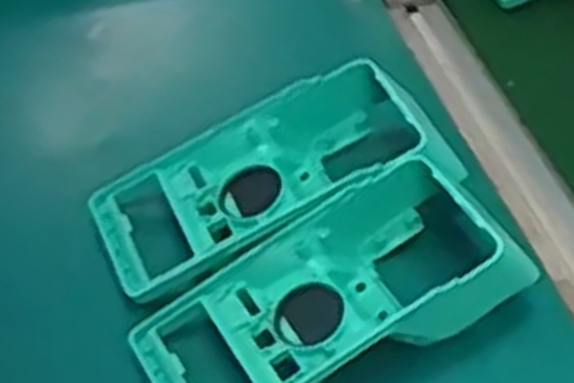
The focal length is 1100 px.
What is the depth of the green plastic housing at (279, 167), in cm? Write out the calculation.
Edge pixels: (100, 240), (424, 111)
Actual span ≈ 18.6 cm
Apparent span = √((424 − 100)² + (240 − 111)²) = 349 px
Distance = focal length × actual span ÷ apparent span = 1100 × 18.6 ÷ 349 = 58.6 cm
